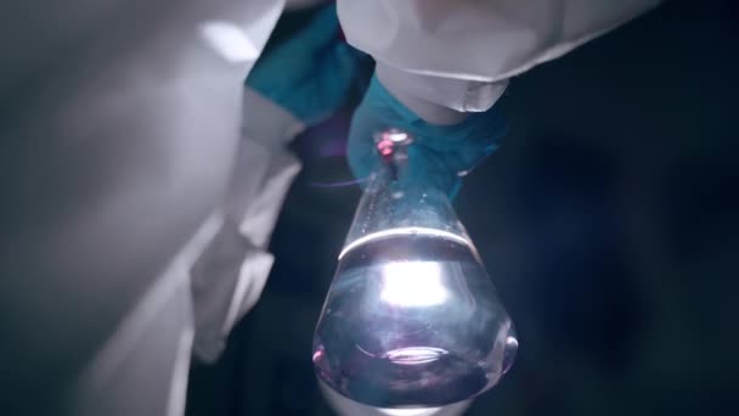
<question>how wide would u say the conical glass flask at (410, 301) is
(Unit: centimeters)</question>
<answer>9.8 centimetres.</answer>
